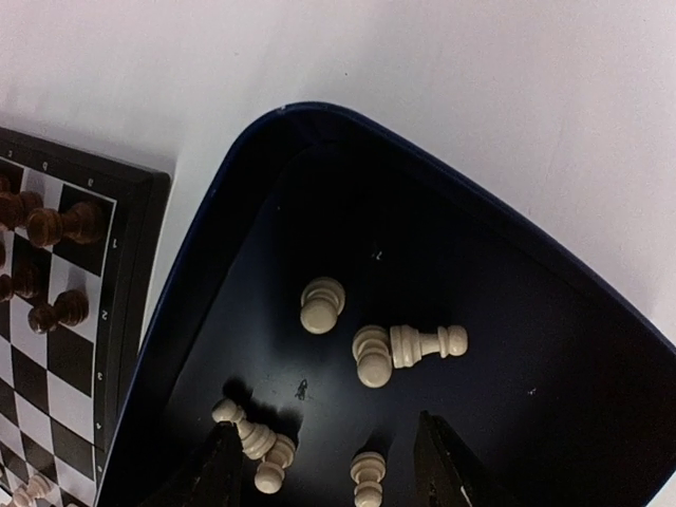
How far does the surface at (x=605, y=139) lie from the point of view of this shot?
4.7 inches

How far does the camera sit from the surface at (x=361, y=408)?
5.5 inches

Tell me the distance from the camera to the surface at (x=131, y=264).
5.1 inches

